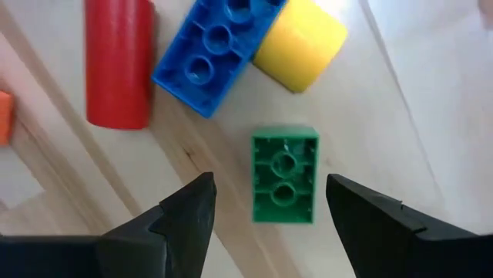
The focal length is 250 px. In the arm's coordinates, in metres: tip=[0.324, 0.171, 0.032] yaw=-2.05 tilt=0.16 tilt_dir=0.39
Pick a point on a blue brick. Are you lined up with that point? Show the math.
Blue brick: pixel (219, 53)
Going straight down, the gripper lands at: (274, 171)
Error right in the image ≈ -0.025 m
Error up in the image ≈ 0.054 m
Image right, in the arm's axes = (cos(yaw), sin(yaw)) = (cos(-2.05), sin(-2.05)) = (-0.461, -0.887)
Image up, in the arm's axes = (-sin(yaw), cos(yaw)) = (0.887, -0.461)
Move = error right · image right + error up · image up = -0.025 · (-0.461, -0.887) + 0.054 · (0.887, -0.461) = (0.059, -0.003) m
Goal = tip + move = (0.324, 0.171) + (0.059, -0.003) = (0.383, 0.168) m
Length of the move = √(0.059² + (-0.003)²) = 0.059 m
Lined up (within 0.02 m)? 0.059 ≥ 0.02, so no
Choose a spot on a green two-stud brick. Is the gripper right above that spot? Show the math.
Green two-stud brick: pixel (285, 185)
Going straight down, the gripper lands at: (274, 171)
Error right in the image ≈ 0.005 m
Error up in the image ≈ -0.008 m
Image right, in the arm's axes = (cos(yaw), sin(yaw)) = (cos(-2.05), sin(-2.05)) = (-0.461, -0.887)
Image up, in the arm's axes = (-sin(yaw), cos(yaw)) = (0.887, -0.461)
Move = error right · image right + error up · image up = 0.005 · (-0.461, -0.887) + (-0.008) · (0.887, -0.461) = (-0.009, -0.001) m
Goal = tip + move = (0.324, 0.171) + (-0.009, -0.001) = (0.315, 0.170) m
Length of the move = √((-0.009)² + (-0.001)²) = 0.009 m
Lined up (within 0.02 m)? 0.009 < 0.02, so yes
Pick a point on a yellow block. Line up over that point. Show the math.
Yellow block: pixel (300, 38)
Going straight down, the gripper lands at: (274, 171)
Error right in the image ≈ 0.009 m
Error up in the image ≈ 0.060 m
Image right, in the arm's axes = (cos(yaw), sin(yaw)) = (cos(-2.05), sin(-2.05)) = (-0.461, -0.887)
Image up, in the arm's axes = (-sin(yaw), cos(yaw)) = (0.887, -0.461)
Move = error right · image right + error up · image up = 0.009 · (-0.461, -0.887) + 0.060 · (0.887, -0.461) = (0.049, -0.036) m
Goal = tip + move = (0.324, 0.171) + (0.049, -0.036) = (0.373, 0.135) m
Length of the move = √(0.049² + (-0.036)²) = 0.061 m
Lined up to begin with (within 0.02 m)? 0.061 ≥ 0.02, so no
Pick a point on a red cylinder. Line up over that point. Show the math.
Red cylinder: pixel (116, 62)
Going straight down, the gripper lands at: (274, 171)
Error right in the image ≈ -0.069 m
Error up in the image ≈ 0.051 m
Image right, in the arm's axes = (cos(yaw), sin(yaw)) = (cos(-2.05), sin(-2.05)) = (-0.461, -0.887)
Image up, in the arm's axes = (-sin(yaw), cos(yaw)) = (0.887, -0.461)
Move = error right · image right + error up · image up = -0.069 · (-0.461, -0.887) + 0.051 · (0.887, -0.461) = (0.077, 0.038) m
Goal = tip + move = (0.324, 0.171) + (0.077, 0.038) = (0.401, 0.209) m
Length of the move = √(0.077² + 0.038²) = 0.086 m
Lined up to begin with (within 0.02 m)? 0.086 ≥ 0.02, so no
